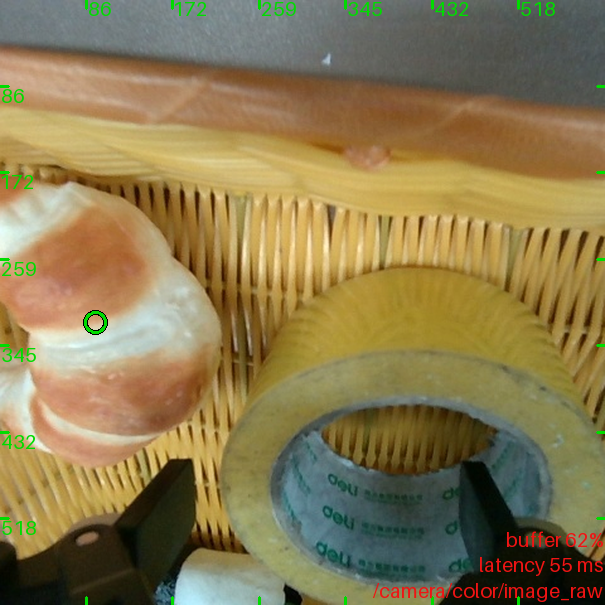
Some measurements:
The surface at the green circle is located 9.0 centimeters from the end effector's fingertips.
